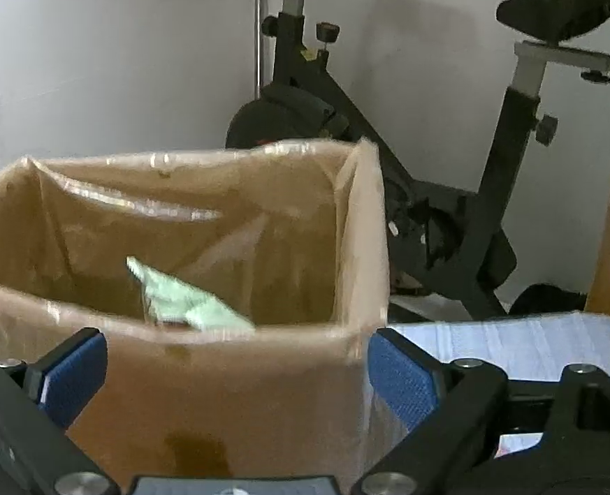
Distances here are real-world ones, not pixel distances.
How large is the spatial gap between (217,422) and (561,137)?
109.5cm

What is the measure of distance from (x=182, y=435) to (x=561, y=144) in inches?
43.42

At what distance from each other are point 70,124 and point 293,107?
22.84 inches

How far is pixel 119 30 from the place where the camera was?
1272mm

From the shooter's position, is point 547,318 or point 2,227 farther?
point 547,318

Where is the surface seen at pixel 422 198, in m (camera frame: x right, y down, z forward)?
(0.245, -0.099, 1.075)

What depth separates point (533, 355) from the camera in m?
0.475

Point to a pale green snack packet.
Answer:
(191, 301)

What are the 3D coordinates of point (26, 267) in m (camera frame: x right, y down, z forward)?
(-0.229, 0.019, 0.395)

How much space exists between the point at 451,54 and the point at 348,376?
1.176 meters

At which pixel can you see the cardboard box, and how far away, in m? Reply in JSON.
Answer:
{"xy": [128, 304], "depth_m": 0.435}

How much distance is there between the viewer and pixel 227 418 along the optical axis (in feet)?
0.683

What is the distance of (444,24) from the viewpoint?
1.169 meters

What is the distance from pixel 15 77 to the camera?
3.580 ft

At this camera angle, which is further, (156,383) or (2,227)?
(2,227)

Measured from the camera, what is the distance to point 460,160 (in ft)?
4.243

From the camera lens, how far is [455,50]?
1177 mm

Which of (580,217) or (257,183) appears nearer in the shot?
(257,183)

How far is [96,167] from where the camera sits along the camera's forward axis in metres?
0.400
